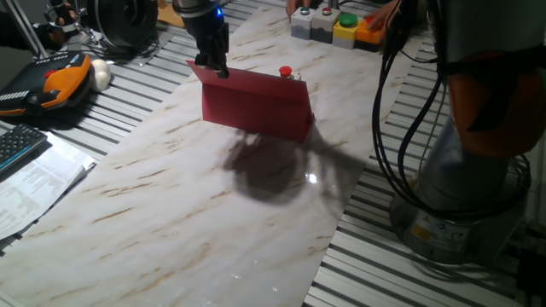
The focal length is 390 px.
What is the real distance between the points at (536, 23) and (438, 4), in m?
0.113
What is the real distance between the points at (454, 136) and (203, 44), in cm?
46.7
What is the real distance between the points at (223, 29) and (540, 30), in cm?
55.2
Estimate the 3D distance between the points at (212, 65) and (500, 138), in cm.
51.5
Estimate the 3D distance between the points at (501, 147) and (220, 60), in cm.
53.1
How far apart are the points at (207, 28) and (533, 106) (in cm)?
52.7
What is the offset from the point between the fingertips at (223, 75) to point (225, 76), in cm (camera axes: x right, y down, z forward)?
0.5, 0.5, -1.5
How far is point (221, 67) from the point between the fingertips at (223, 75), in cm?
3.4
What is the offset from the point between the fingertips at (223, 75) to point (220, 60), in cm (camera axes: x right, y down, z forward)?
-0.1, -2.1, -5.1
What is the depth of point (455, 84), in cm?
51.3
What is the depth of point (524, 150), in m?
0.506
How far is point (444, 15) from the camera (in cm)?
49.9
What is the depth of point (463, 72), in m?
0.498
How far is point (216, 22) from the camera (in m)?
0.721
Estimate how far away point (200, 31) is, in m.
0.722
